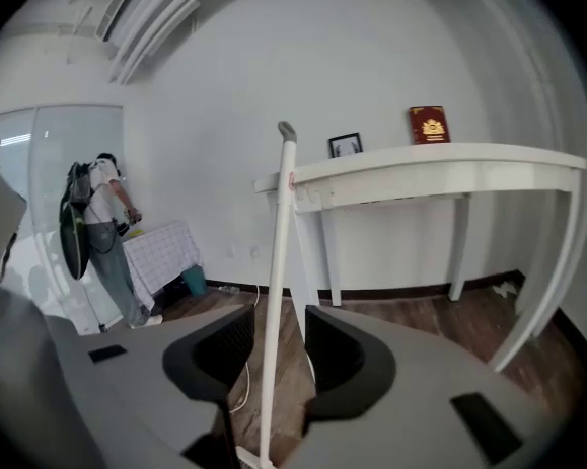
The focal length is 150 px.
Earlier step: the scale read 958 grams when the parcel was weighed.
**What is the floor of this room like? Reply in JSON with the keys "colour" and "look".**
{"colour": "brown", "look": "wood planks"}

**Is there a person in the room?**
Yes, a person is standing on the left side of the view.

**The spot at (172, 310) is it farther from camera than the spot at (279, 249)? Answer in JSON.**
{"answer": true}

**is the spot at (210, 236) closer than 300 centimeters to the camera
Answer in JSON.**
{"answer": true}

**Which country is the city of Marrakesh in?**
Marrakesh is in Morocco.

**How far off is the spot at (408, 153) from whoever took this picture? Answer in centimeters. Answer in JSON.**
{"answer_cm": 17.2}

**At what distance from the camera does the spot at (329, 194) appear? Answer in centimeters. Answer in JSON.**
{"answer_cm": 24.8}

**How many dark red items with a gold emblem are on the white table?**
Just one.

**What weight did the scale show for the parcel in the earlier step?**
The scale showed 958 grams.

